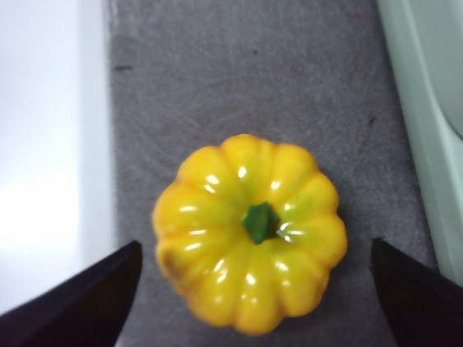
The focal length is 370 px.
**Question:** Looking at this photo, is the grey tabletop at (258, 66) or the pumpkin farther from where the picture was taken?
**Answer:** The grey tabletop sits farther back.

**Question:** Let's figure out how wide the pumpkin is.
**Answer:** That'd be about 7.5 cm.

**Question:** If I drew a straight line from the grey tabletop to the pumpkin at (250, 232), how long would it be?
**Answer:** About 11.0 cm.

